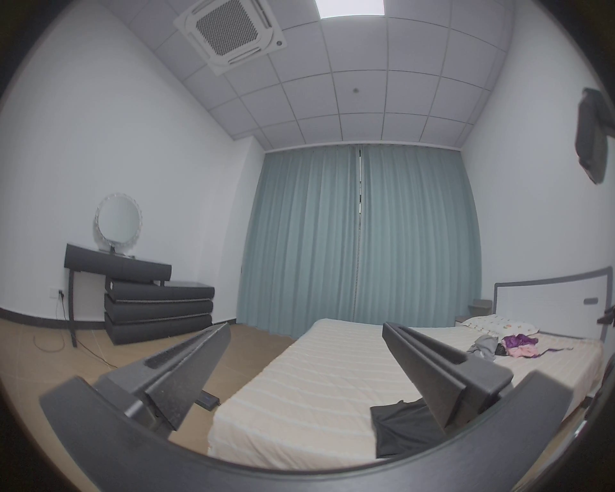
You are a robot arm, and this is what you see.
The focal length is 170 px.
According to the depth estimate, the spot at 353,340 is 104 centimeters from the camera.
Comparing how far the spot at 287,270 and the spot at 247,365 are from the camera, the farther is the spot at 287,270.
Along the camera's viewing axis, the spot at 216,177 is 223 centimeters out.
